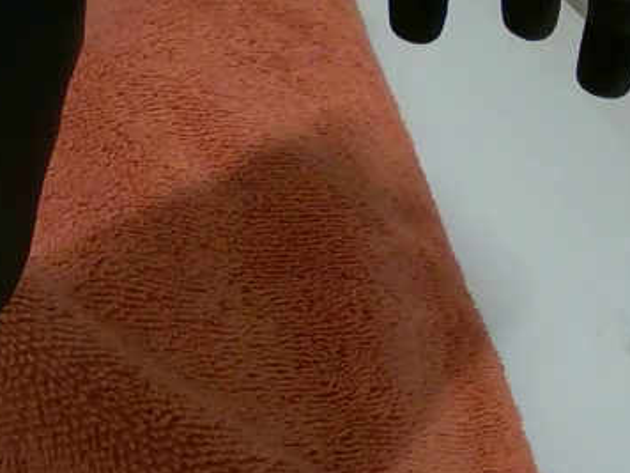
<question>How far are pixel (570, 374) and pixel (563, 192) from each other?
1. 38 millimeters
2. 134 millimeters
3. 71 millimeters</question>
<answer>2</answer>
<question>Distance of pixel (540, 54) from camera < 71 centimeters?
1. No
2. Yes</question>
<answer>2</answer>
